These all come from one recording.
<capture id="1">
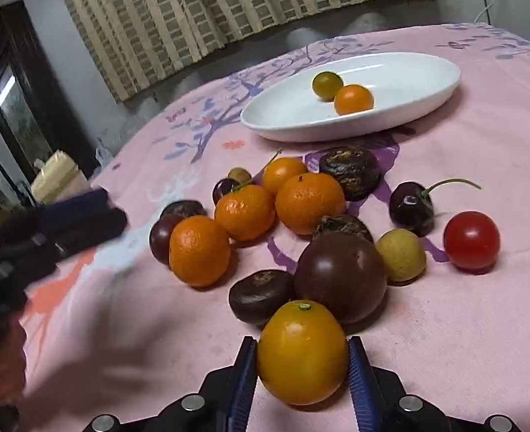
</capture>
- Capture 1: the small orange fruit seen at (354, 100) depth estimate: 26.3 centimeters
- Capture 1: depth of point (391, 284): 14.0 centimeters
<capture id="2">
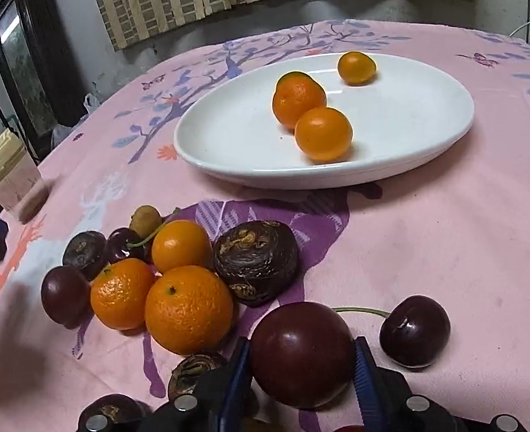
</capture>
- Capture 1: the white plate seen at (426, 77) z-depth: 31.3 centimeters
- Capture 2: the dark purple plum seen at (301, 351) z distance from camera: 9.5 centimeters
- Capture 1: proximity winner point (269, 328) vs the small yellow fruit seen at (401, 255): point (269, 328)
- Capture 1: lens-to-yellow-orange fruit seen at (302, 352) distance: 9.7 centimeters
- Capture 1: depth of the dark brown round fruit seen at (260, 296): 14.0 centimeters
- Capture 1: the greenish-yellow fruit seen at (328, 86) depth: 34.6 centimeters
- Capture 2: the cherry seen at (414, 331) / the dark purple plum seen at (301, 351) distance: 4.3 centimeters
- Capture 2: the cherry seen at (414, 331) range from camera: 9.7 centimeters
